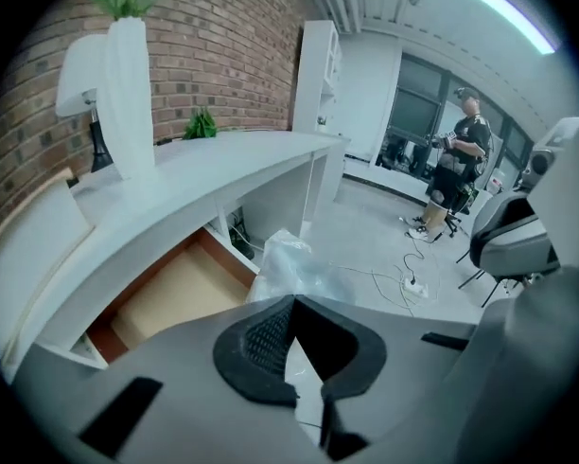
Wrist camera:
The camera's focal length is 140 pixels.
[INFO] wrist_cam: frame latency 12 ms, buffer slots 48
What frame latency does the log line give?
The log line gives a frame latency of 12 ms.
From the camera, how far is the drawer at [180, 291], in centimetres? Return JSON.
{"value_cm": 25.0}
How far does the camera sit from the spot at pixel [419, 198], in centimetres? Return JSON.
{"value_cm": 216.3}
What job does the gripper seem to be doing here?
It seems to be handling a clear plastic bag beside the desk.
Find the distance between the spot at pixel [215, 282] and the camera. I need it in centimetres. Return JSON.
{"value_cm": 29.7}
How much deeper does the spot at pixel [262, 203] sit in the image than the spot at pixel [172, 191], in centimetres? Return JSON.
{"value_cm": 75.7}
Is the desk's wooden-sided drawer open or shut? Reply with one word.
Open
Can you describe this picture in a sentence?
A gripper is held near a long white desk against a brick wall, with a clear plastic bag by its jaws and a person standing further back in the room.
